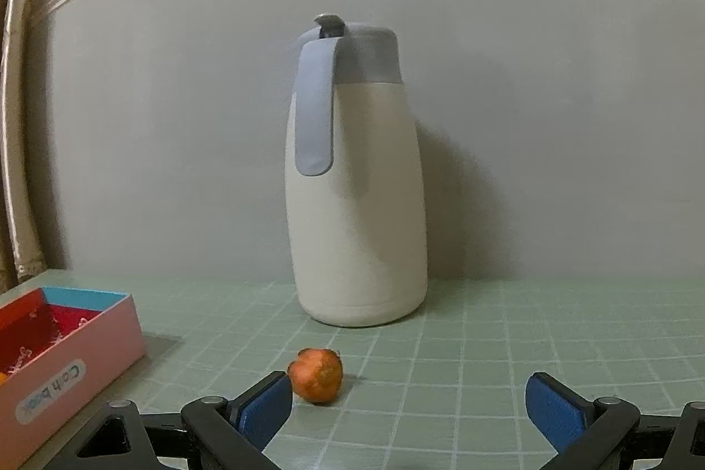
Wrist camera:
(1) If the items were numbered upward starting from the bottom of the picture, which of the grey lid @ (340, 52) or the white jug gets the larger number?
Solution: The grey lid.
(2) Using clock directions with 12 straight ahead, is the red box @ (63, 343) nearer 9 o'clock or 3 o'clock for someone in front of the camera facing it?
Solution: 3 o'clock.
